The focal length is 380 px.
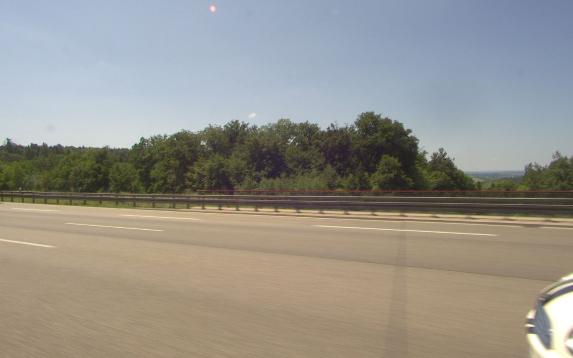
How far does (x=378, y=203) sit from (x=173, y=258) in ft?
36.0

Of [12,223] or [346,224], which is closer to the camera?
[346,224]

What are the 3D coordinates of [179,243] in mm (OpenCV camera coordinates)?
(-2942, 1721, 10315)

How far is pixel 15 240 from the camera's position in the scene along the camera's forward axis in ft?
37.4

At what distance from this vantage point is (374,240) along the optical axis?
10.7m

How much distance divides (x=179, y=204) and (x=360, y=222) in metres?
14.1

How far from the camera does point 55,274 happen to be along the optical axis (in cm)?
680

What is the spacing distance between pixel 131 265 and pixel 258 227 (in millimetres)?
7022

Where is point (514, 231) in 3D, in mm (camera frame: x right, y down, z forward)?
(7542, 1670, 12492)

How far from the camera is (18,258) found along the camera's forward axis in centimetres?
841

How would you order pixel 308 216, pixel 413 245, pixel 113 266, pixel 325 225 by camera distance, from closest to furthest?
pixel 113 266
pixel 413 245
pixel 325 225
pixel 308 216

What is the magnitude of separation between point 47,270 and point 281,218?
39.4 feet

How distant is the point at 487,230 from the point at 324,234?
5679 mm

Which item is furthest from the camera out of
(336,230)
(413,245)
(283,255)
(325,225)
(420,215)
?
(420,215)

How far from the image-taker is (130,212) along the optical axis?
900 inches

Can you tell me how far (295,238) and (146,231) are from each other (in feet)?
18.4

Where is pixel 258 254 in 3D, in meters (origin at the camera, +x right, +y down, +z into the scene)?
(-0.63, 1.66, 8.54)

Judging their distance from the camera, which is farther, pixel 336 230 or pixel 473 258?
pixel 336 230

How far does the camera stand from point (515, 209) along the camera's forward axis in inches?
563

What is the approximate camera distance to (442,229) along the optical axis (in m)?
13.1

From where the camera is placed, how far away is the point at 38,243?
1079 centimetres

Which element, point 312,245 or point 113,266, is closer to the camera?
point 113,266

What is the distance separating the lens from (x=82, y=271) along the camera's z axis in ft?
23.2
